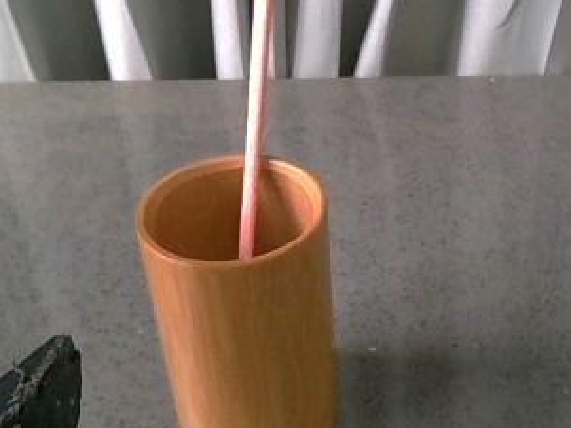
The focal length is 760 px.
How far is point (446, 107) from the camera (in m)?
0.660
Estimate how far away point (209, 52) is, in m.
0.734
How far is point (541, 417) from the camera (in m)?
0.383
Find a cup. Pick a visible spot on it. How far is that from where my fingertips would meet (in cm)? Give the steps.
Where the fingertips would meet: at (388, 359), depth ≈ 10.0 cm
Cup: at (243, 324), depth ≈ 30.2 cm
Ahead = object depth - fingertip depth = 30.2 - 10.0 = 20.2 cm
Right of the fingertips ≈ -4.2 cm
Down from the fingertips ≈ 3.2 cm
Distance = sqrt(ahead^2 + right^2 + down^2) = sqrt(20.2^2 + (-4.2)^2 + 3.2^2) = 20.9 cm
